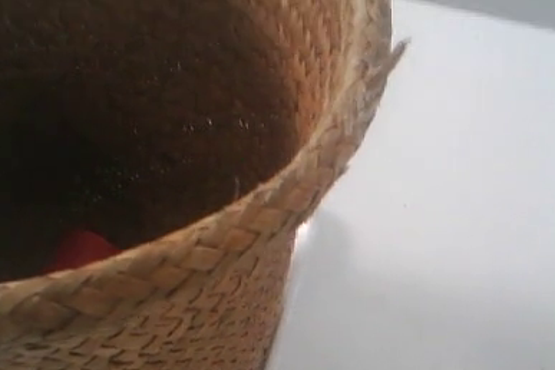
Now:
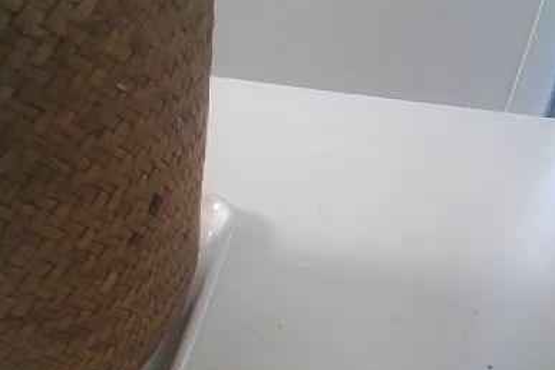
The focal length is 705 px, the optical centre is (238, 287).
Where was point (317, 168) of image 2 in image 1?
[410, 148]
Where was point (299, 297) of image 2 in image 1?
[369, 341]
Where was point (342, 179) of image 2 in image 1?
[434, 167]
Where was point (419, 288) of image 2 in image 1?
[491, 336]
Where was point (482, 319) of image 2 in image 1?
out of view
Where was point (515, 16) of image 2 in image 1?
out of view
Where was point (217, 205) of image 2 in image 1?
hidden
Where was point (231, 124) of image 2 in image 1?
hidden
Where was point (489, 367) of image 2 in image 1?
out of view
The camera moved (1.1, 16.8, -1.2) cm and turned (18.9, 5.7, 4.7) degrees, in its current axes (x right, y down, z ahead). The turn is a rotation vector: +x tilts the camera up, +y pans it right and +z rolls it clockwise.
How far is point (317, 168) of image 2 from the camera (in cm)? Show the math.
Same point in image 1: (410, 148)
Lens distortion: small
Without the rotation = (410, 148) rotated by (-18.9, -5.7, -4.7) degrees = (333, 373)
Parallax in y = 373 − 168 = 205 px
Pixels from centre = 373 − 287 = 86 px
Depth = (focal length × move down − pixels from centre × move ahead) ÷ parallax = (705 × 16.8 − 86 × (-1.2)) ÷ 205 = (11844 − (-103.2)) ÷ 205 = 11947.2 ÷ 205 = 58.3 cm
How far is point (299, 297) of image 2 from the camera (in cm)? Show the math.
Same point in image 1: (369, 341)
Lens distortion: small
Without the rotation = (369, 341) rotated by (-18.9, -5.7, -4.7) degrees = (319, 578)
Parallax in y = 578 − 297 = 281 px
Pixels from centre = 578 − 287 = 291 px
Depth = (focal length × move down − pixels from centre × move ahead) ÷ parallax = (705 × 16.8 − 291 × (-1.2)) ÷ 281 = (11844 − (-349.2)) ÷ 281 = 12193.2 ÷ 281 = 43.4 cm
